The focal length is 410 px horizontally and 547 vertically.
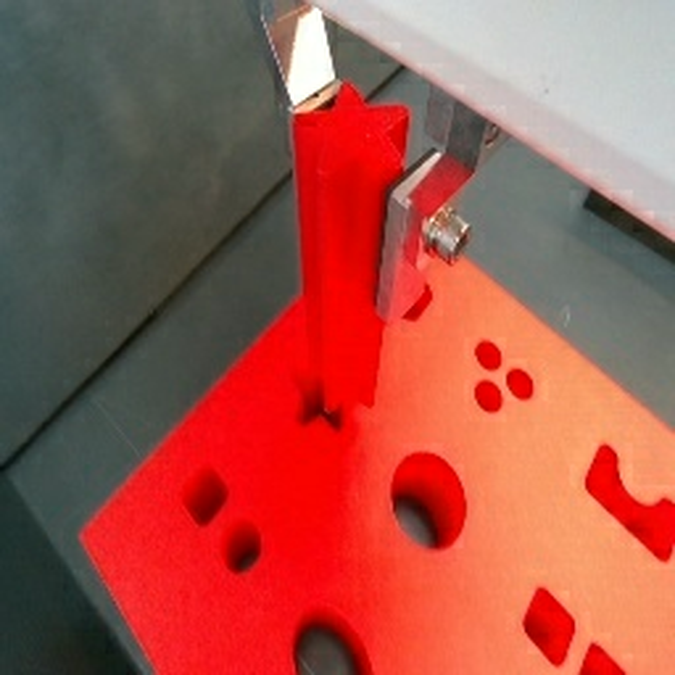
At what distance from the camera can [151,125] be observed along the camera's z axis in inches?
11.08

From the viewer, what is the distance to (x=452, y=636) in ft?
0.564

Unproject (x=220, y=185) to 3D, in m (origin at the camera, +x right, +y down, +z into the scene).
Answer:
(-0.083, -0.089, 0.315)

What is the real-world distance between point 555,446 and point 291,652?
0.488 ft

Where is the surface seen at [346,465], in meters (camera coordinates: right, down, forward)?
(0.008, 0.046, 0.201)

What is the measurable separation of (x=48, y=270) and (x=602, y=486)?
12.91 inches

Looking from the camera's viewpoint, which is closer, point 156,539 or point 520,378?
point 156,539

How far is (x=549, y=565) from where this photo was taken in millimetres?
186

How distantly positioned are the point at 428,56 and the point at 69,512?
0.836 ft

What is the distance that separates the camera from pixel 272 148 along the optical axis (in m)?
0.342

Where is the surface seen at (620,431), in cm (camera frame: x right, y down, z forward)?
(15.4, 3.6, 21.6)

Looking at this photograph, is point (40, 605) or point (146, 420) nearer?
point (40, 605)

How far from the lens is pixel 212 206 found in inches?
12.28

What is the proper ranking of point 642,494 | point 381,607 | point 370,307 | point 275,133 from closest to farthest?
point 370,307 < point 381,607 < point 642,494 < point 275,133

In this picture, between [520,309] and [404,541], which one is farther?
[520,309]

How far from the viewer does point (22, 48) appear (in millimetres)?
236

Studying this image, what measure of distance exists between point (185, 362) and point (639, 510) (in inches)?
10.50

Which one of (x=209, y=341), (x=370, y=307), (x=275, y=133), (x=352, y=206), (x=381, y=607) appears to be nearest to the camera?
(x=352, y=206)

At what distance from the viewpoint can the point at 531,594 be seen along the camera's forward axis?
18.0cm

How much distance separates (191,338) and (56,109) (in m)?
0.131

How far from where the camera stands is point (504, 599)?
179 millimetres

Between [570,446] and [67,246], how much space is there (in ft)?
0.991

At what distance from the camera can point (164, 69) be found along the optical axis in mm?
285
